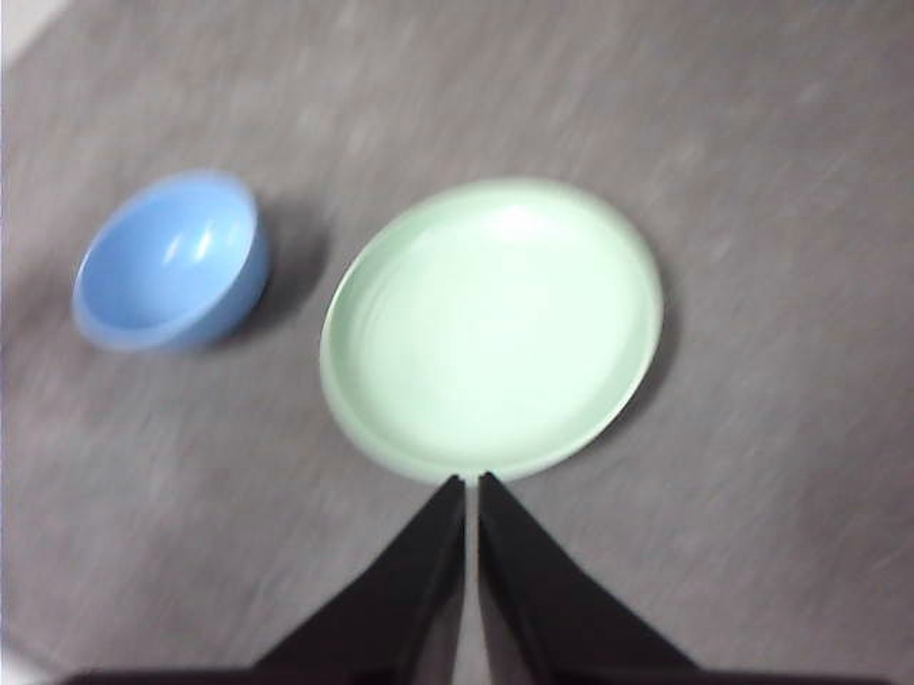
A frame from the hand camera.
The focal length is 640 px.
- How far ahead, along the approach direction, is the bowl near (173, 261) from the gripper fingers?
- ~36.3cm
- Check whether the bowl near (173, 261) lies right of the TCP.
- No
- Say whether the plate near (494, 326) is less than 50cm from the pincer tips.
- Yes
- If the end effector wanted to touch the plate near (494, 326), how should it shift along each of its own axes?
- 1.6cm to the right, 6.3cm down and 26.9cm forward
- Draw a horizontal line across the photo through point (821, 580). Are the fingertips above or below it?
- Above
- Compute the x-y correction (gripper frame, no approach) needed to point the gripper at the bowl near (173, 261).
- 21.8cm to the left and 4.7cm down
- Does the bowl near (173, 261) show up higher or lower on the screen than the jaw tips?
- Higher
